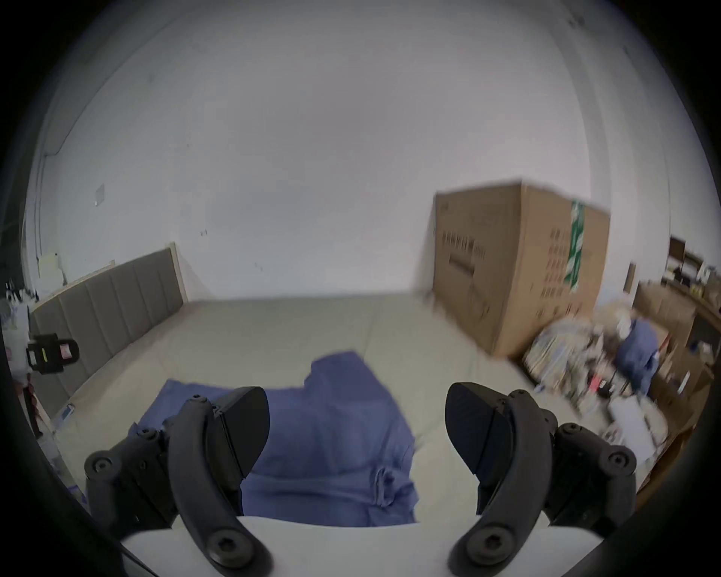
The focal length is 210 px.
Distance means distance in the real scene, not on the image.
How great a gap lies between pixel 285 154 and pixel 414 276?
0.912 m

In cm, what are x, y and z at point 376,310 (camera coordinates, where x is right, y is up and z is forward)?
(7.1, -9.4, 95.8)

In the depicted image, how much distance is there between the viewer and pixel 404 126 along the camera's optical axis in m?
0.828

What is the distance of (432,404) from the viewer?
441 mm

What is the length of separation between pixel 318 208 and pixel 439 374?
88.0cm

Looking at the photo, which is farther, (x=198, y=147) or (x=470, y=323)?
(x=198, y=147)

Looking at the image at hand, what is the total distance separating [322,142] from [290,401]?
106.7cm

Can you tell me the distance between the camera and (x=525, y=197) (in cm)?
40.0

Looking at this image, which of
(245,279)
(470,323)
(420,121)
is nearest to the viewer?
(470,323)

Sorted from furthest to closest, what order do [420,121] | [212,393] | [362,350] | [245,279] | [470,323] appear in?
[245,279] > [420,121] > [470,323] > [362,350] > [212,393]

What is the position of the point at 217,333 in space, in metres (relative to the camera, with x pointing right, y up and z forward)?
(-0.596, -0.182, 0.753)

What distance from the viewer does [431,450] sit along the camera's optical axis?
1.059 feet

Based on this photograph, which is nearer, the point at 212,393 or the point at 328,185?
the point at 212,393

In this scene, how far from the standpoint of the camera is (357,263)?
3.504 feet

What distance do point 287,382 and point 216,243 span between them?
97.6cm

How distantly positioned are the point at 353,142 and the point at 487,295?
88.8 centimetres

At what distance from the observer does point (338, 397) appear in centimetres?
47.5

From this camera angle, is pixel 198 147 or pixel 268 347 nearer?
pixel 268 347

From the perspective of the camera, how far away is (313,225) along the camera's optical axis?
100.9 centimetres

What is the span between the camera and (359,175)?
926mm

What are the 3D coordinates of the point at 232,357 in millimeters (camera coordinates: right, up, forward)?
(-427, -226, 607)

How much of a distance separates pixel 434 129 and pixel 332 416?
1222mm

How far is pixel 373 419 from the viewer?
1.348ft
